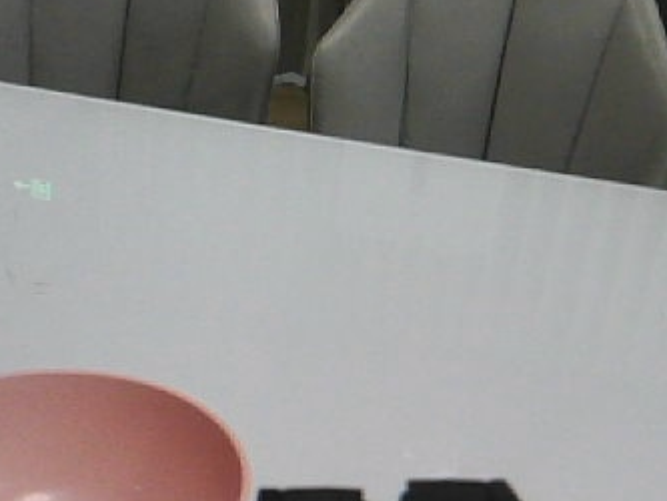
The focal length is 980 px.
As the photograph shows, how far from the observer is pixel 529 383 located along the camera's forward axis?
21.37 inches

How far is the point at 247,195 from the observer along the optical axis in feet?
2.514

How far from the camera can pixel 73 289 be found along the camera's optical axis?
584 mm

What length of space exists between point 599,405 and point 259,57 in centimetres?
86.2

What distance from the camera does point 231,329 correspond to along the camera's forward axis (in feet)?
1.844

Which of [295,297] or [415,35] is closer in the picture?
[295,297]

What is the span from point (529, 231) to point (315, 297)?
227 mm

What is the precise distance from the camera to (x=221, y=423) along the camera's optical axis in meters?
0.361

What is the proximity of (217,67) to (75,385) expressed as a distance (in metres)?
0.998

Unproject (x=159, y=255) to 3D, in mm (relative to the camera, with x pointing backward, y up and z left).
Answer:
(-642, -3, 113)

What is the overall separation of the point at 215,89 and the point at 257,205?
0.632 m

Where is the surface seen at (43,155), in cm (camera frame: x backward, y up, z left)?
(-79.4, 7.5, 23.0)

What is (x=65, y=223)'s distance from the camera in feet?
2.206

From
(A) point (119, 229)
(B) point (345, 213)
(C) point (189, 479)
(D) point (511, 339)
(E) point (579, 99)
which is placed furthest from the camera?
(E) point (579, 99)

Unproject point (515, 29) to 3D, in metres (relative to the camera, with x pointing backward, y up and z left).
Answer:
(-1.321, 0.294, -0.243)

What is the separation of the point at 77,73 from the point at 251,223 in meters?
0.809

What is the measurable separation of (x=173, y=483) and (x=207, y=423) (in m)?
0.031

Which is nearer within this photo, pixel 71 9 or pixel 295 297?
pixel 295 297

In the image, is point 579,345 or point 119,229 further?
point 119,229

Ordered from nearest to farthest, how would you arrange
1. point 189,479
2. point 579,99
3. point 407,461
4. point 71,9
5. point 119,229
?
1. point 189,479
2. point 407,461
3. point 119,229
4. point 579,99
5. point 71,9

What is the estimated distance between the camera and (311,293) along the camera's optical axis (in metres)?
0.618

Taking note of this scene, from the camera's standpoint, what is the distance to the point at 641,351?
595 mm

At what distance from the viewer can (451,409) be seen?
0.509 m
